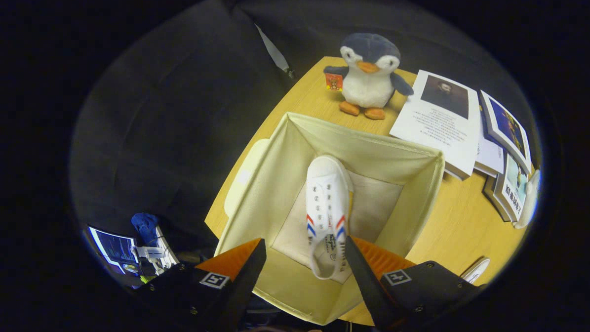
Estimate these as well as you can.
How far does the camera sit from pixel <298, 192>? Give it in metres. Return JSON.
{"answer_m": 0.33}

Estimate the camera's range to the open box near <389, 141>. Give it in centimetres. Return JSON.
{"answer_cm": 15}

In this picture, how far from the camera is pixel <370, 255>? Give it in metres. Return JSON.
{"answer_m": 0.09}

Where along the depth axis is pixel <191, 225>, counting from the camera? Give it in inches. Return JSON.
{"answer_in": 33}

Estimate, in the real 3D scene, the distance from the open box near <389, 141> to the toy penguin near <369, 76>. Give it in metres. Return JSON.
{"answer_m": 0.18}

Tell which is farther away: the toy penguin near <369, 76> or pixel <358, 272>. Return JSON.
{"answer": "toy penguin near <369, 76>"}

